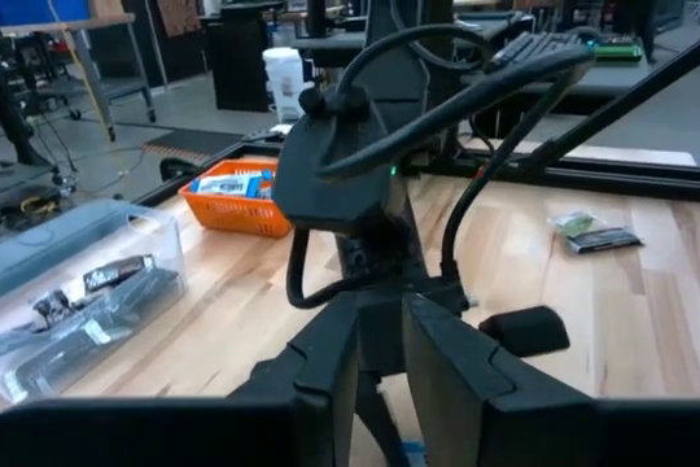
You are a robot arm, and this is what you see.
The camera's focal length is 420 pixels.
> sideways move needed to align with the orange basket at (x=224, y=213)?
Left by 159 millimeters.
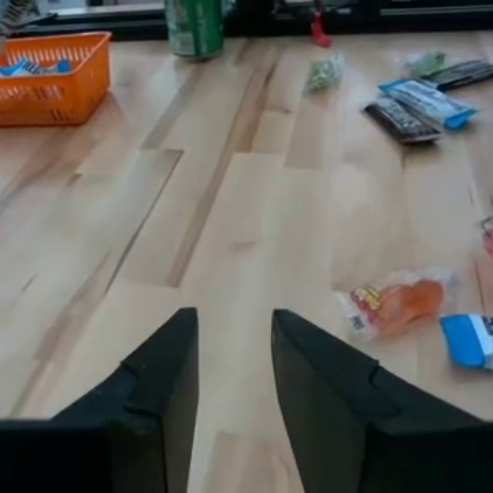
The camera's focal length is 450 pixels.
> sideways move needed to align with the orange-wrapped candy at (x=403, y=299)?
Right by 95 millimeters.
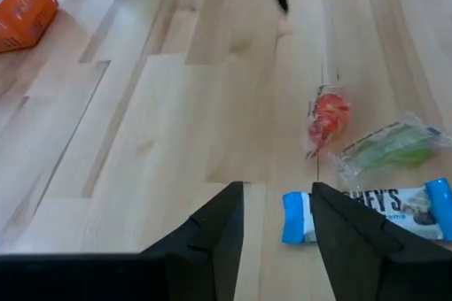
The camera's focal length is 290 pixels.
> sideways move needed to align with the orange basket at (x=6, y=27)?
Left by 285 millimeters.
